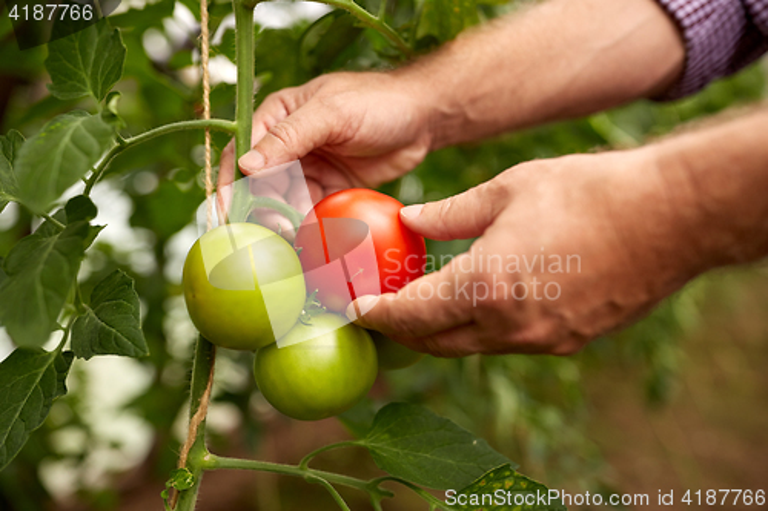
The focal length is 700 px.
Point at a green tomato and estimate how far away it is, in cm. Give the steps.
Pixel: (243, 286)
Edge pixels: (223, 226), (261, 346)
Apparent span = sqrt((261 - 223)^2 + (346 - 226)^2) = 126 px
Real span ≈ 6.7 cm
Distance = focal length * real span / apparent span = 700 * 6.7 / 126 = 37.2 cm
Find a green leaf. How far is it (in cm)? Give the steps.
Pixel: (427, 448)
Edge pixels: (369, 431), (510, 462)
Apparent span = sqrt((510 - 369)^2 + (462 - 431)^2) = 144 px
Real span ≈ 8.8 cm
Distance = focal length * real span / apparent span = 700 * 8.8 / 144 = 42.8 cm
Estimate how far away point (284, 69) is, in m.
0.581
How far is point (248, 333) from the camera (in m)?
0.380
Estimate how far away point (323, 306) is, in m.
0.438
